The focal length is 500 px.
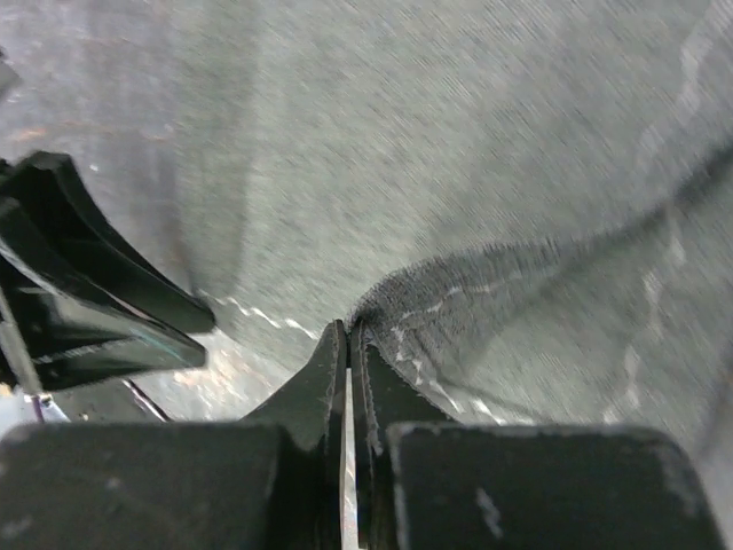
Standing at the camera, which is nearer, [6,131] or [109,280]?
[109,280]

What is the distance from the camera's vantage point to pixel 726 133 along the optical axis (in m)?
0.132

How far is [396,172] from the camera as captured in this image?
0.641ft

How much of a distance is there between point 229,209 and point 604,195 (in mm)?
181

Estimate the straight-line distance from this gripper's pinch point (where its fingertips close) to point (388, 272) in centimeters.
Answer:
6.1

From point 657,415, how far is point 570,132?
9.4 centimetres

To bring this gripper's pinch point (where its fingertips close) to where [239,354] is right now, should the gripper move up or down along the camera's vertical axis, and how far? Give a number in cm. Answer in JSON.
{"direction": "down", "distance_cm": 3.0}

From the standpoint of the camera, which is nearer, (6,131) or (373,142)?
(373,142)

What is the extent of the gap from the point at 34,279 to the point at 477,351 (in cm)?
18.8

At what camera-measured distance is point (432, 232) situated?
191 millimetres

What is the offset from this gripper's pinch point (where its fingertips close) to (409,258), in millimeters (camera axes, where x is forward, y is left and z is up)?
(49, -22, 24)

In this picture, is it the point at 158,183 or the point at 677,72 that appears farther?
the point at 158,183

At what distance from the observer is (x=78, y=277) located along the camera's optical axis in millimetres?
228

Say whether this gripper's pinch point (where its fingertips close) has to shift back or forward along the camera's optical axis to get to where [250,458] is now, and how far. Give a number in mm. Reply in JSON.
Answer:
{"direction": "back", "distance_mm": 117}

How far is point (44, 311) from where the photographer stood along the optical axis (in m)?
0.230

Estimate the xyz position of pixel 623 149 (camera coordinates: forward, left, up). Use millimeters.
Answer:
(147, -76, 37)

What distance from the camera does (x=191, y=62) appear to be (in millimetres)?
252

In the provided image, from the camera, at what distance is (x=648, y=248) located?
0.149 m

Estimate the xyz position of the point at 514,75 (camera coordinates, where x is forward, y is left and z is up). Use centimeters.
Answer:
(16.1, -4.8, 6.5)

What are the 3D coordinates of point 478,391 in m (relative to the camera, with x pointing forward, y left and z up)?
(0.193, -0.043, -0.045)

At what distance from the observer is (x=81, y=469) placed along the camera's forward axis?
0.032m

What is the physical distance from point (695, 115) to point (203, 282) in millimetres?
252

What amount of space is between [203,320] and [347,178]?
0.430 ft

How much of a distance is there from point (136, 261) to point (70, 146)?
0.167 metres

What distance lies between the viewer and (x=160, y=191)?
303mm

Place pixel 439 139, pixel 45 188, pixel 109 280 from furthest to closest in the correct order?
1. pixel 109 280
2. pixel 45 188
3. pixel 439 139

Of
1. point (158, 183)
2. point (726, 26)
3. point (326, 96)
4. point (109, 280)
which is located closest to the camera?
point (726, 26)
